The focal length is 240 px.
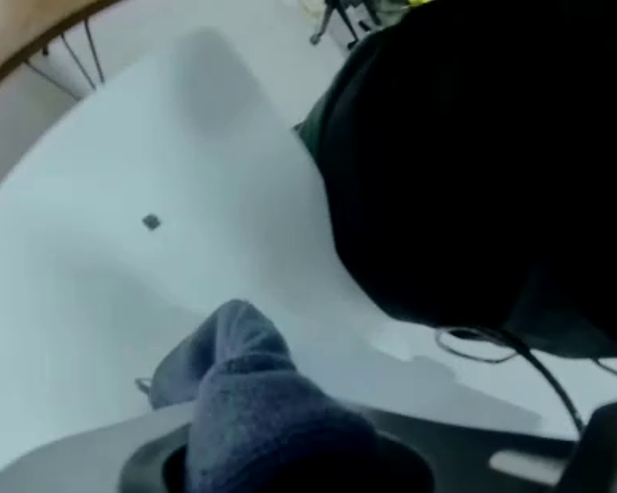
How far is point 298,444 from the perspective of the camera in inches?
2.11

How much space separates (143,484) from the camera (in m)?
0.039

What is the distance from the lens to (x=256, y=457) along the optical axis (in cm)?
4.9

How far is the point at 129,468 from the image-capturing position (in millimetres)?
40

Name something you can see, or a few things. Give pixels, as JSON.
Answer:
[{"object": "blue-grey cloth", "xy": [251, 412]}]

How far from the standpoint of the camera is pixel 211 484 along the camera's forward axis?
0.045 meters

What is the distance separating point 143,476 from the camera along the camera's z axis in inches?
1.59
